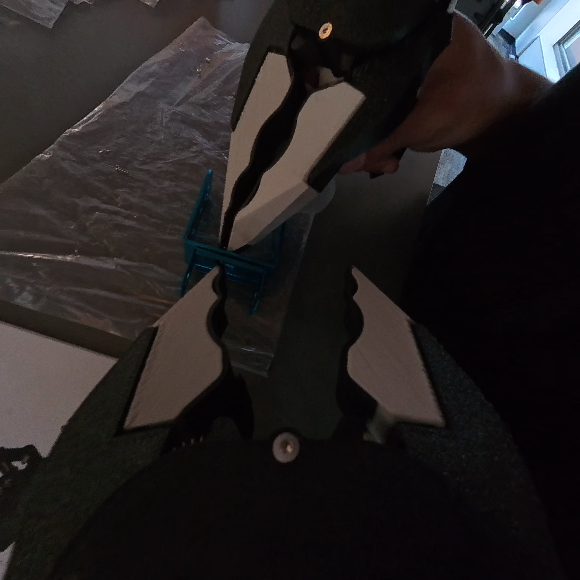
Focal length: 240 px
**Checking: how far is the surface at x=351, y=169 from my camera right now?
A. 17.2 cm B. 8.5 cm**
A.

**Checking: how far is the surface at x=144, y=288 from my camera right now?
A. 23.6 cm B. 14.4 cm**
B.

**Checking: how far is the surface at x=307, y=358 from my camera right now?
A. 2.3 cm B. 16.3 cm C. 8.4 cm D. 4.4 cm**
B.

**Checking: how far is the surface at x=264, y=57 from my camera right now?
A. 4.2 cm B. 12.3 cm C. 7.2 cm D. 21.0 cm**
B.

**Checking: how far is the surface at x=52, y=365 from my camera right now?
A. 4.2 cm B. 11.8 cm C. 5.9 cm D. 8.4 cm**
B.

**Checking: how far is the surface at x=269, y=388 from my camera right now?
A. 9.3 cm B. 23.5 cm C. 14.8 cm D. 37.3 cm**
C.

